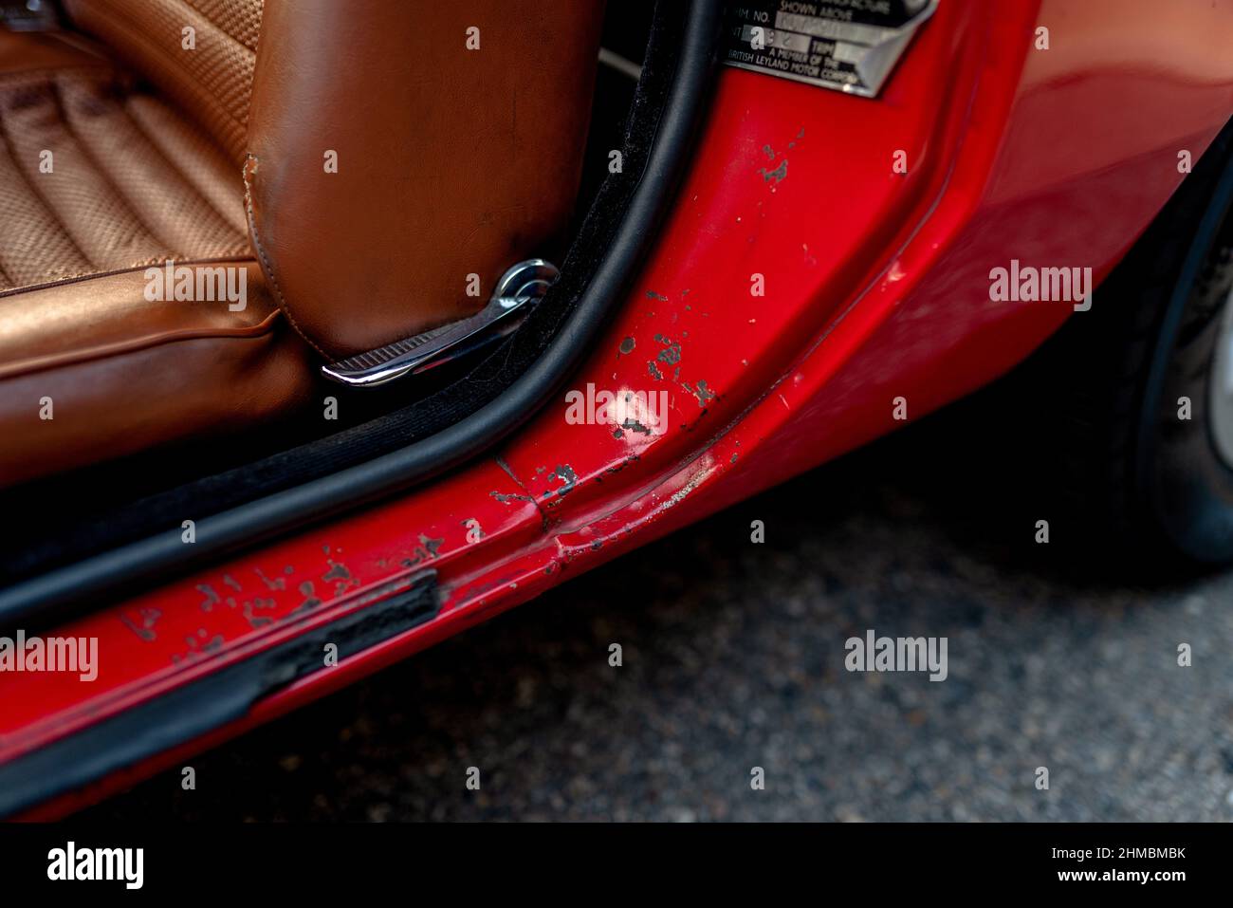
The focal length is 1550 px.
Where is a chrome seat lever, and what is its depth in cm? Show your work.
Pixel: (454, 333)
Edge pixels: (333, 380), (558, 276)
Size in pixels = sqrt((558 - 333)^2 + (380 - 276)^2) = 248 px
Real size ≈ 13.0 cm
Depth = focal length * real size / size in pixels = 1550 * 13.0 / 248 = 81.2 cm
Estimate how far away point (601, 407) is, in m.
0.82
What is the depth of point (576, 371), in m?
0.83
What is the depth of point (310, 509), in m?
0.76
